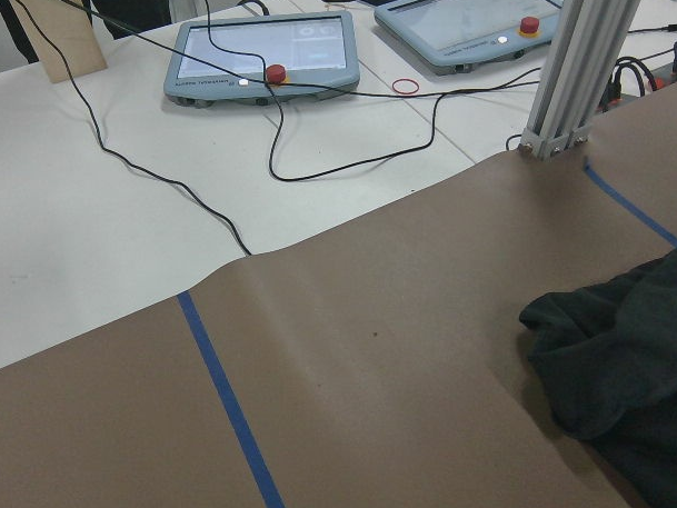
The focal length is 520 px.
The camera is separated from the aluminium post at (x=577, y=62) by 44.7cm.
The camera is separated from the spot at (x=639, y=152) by 53.1cm.
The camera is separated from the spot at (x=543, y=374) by 36.8cm.
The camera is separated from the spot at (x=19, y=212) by 65.4cm.
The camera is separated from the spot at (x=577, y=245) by 45.7cm.
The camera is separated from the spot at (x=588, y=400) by 34.5cm.
